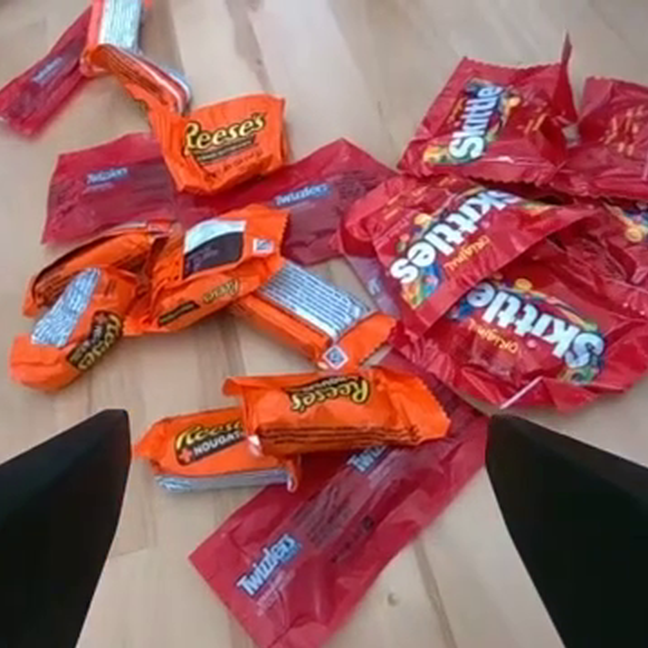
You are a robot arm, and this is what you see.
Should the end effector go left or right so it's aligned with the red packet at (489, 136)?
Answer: right
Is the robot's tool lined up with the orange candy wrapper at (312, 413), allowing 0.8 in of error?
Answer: nope
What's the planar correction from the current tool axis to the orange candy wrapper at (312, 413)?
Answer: right: 0.3 in; down: 1.6 in
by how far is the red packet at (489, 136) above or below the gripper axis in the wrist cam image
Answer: up: 1.8 in
